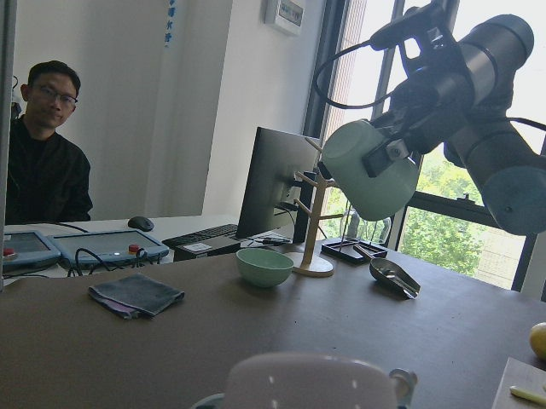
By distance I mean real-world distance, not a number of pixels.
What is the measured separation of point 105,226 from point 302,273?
83.6 cm

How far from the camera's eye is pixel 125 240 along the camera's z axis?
4.105ft

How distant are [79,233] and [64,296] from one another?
0.686 m

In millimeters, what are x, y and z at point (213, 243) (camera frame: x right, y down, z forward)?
(-190, 116, 1265)

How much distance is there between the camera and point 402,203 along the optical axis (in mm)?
404

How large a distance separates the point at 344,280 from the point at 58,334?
0.670m

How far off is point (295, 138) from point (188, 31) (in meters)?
1.776

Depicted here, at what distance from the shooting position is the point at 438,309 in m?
0.934

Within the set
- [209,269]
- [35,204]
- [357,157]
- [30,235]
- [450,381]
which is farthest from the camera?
[35,204]

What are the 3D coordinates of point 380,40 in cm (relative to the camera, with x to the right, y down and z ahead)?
(11.4, -17.7, 42.2)

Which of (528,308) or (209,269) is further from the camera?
(528,308)

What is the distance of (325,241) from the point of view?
1.379 metres

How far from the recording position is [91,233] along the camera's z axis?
4.141 ft

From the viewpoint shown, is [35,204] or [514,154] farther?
[35,204]

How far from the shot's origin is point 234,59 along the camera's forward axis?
8.421 feet

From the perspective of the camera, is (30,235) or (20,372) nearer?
(20,372)

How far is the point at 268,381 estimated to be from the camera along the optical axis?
0.112 meters

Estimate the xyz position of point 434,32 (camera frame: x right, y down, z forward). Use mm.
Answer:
(166, -180, 409)

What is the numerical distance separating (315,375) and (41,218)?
1729 mm

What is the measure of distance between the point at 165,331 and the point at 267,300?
0.246 m

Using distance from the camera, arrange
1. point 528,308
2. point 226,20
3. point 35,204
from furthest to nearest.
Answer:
1. point 226,20
2. point 35,204
3. point 528,308

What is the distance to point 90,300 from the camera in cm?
67.9

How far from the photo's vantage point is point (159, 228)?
155.4cm
